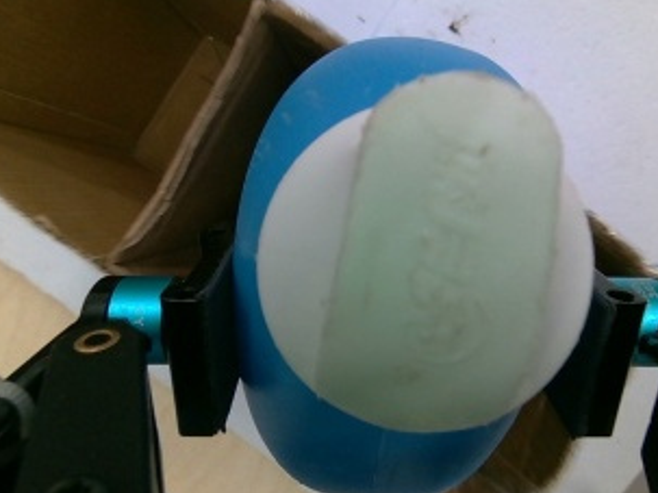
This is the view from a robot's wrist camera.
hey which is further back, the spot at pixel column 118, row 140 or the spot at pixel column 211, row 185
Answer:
The spot at pixel column 118, row 140.
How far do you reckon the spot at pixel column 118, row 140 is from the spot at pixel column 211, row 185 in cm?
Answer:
Straight line: 15.1 cm.
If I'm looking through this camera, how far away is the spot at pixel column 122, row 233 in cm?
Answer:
That's 18.6 cm.
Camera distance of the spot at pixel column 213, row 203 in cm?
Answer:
Roughly 19.4 cm from the viewpoint.
